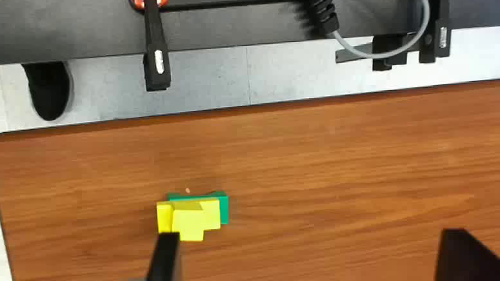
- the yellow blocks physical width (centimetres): 4.0
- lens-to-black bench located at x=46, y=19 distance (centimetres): 45.3
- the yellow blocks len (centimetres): 6.4
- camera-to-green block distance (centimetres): 49.1
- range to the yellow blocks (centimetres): 45.5
